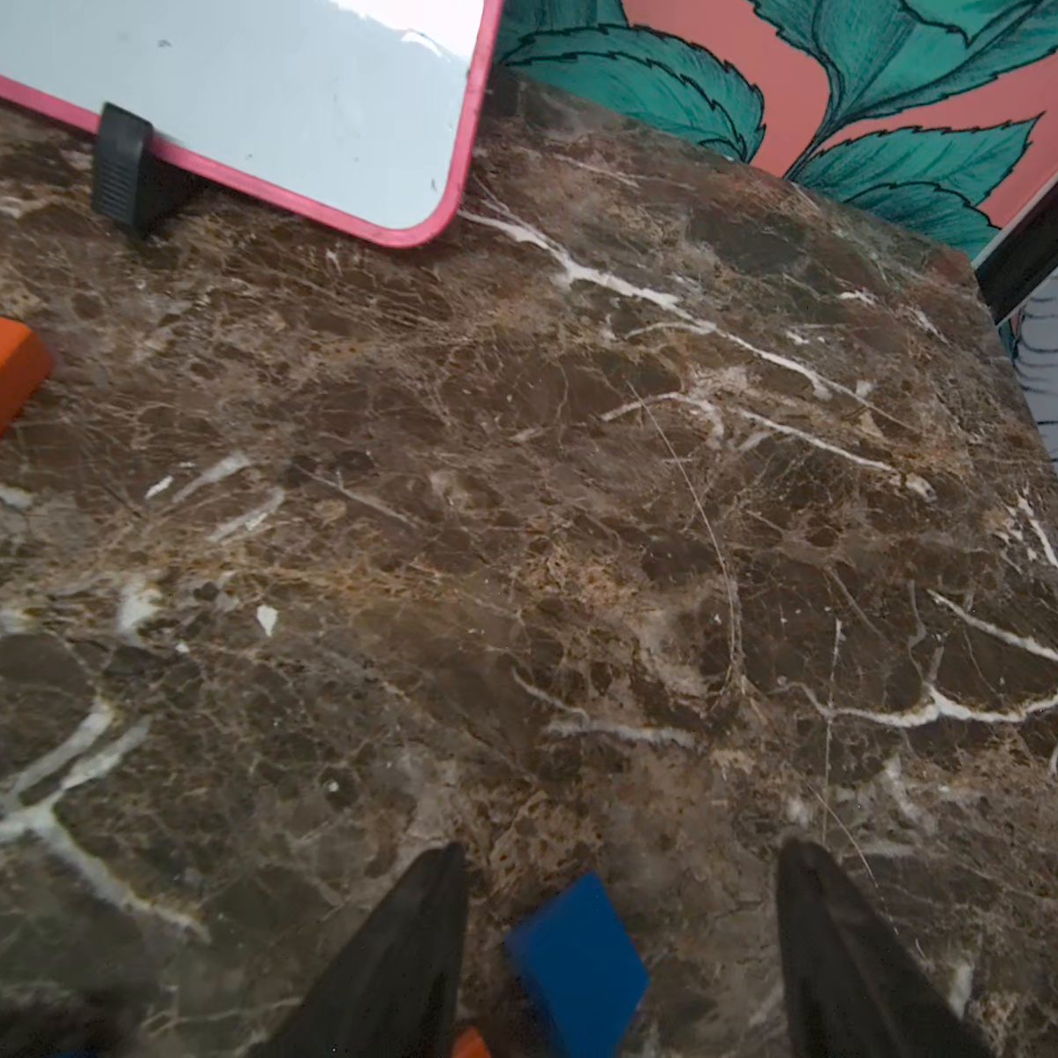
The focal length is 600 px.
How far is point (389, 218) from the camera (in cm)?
21.0
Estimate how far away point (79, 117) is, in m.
0.190
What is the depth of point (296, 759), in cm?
15.3
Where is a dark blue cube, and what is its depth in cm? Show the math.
Position in the image: (580, 944)
Edges: (530, 1003), (636, 948)
Size in the image = √((636 - 530)² + (1003 - 948)²) = 119 px
Real size ≈ 2.8 cm
Depth = focal length · real size / size in the image = 600 · 2.8 / 119 = 14.1 cm
